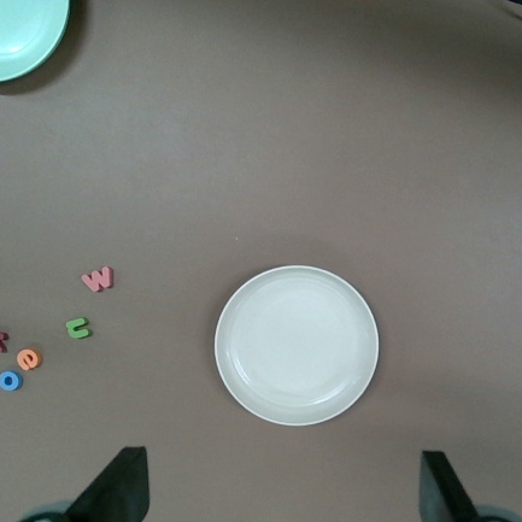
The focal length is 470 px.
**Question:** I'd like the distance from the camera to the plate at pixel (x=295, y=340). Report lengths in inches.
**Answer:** 23.0

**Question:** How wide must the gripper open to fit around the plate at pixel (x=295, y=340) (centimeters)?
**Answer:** 19.9

